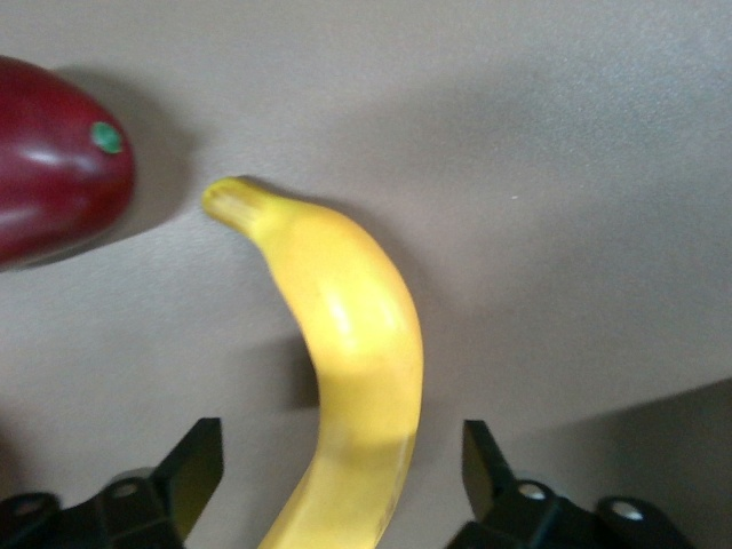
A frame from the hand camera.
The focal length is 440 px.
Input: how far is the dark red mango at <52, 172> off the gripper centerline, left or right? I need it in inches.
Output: Left: 3.1 in.
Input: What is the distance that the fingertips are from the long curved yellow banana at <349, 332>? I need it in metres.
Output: ~0.052 m.
